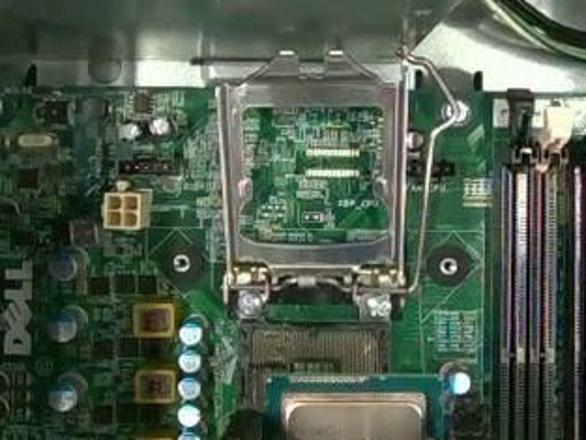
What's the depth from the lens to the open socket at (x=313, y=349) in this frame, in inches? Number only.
8.3
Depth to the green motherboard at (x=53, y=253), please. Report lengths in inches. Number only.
8.4
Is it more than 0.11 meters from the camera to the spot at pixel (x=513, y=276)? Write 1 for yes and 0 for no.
1
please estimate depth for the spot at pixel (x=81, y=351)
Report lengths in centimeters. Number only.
21.5
